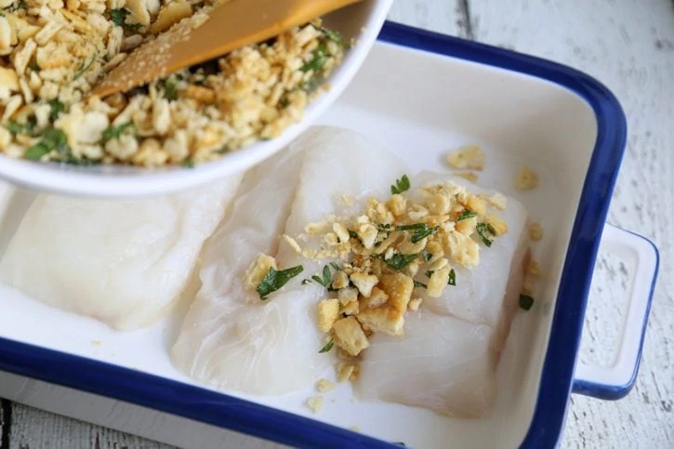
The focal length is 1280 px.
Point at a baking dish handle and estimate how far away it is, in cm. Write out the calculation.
Pixel: (633, 321)
Opposite edges: (607, 399), (640, 237)
Apparent size = √((640 - 607)² + (399 - 237)²) = 165 px
Real size ≈ 7.2 cm
Distance from the camera = focal length × real size / apparent size = 1280 × 7.2 / 165 = 55.9 cm
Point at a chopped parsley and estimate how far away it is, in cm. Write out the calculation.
Pixel: (276, 280)
Opposite edges: (257, 292), (300, 265)
Apparent size = √((300 - 257)² + (292 - 265)²) = 51 px
Real size ≈ 2.3 cm
Distance from the camera = focal length × real size / apparent size = 1280 × 2.3 / 51 = 57.7 cm
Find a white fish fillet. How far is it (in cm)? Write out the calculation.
Pixel: (287, 311)
Opposite edges: (220, 388), (341, 129)
Apparent size = √((341 - 220)² + (388 - 129)²) = 286 px
Real size ≈ 12.9 cm
Distance from the camera = focal length × real size / apparent size = 1280 × 12.9 / 286 = 57.7 cm
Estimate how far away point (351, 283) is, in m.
0.57
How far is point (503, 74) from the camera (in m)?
0.62
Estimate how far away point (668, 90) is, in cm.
72.1
